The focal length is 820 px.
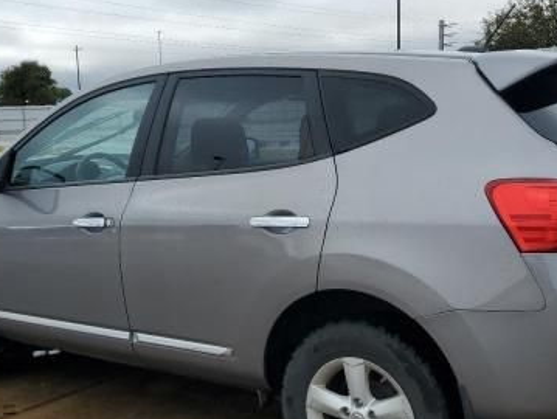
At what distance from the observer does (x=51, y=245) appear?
379cm

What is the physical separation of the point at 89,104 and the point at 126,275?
92 centimetres

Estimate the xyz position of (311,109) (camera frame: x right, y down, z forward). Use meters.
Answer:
(0.12, -0.38, 3.11)

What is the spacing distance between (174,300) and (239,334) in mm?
350

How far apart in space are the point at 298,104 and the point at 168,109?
683 mm

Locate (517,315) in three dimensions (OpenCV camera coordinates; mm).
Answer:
(739, 328, 2488)

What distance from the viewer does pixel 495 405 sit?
2.56m

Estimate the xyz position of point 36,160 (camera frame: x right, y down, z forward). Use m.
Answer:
(-1.18, -0.24, 4.05)

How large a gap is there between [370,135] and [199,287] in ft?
3.01

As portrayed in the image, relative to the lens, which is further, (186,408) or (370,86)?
(186,408)

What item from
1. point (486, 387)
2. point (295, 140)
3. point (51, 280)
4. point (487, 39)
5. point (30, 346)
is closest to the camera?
point (486, 387)

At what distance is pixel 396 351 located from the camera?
8.93 ft

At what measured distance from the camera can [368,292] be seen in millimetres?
2746

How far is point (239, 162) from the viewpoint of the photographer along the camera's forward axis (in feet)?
10.6

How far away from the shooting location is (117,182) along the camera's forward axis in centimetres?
361

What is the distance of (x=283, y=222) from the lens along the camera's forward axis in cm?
296

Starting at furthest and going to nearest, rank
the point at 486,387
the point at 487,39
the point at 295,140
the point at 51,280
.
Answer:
the point at 487,39
the point at 51,280
the point at 295,140
the point at 486,387

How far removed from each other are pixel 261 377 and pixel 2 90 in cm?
7996

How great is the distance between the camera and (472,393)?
259 centimetres

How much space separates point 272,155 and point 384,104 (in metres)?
0.48

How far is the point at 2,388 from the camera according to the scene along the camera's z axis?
4.40 metres

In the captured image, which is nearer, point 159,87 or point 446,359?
point 446,359

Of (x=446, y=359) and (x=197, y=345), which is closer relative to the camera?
(x=446, y=359)
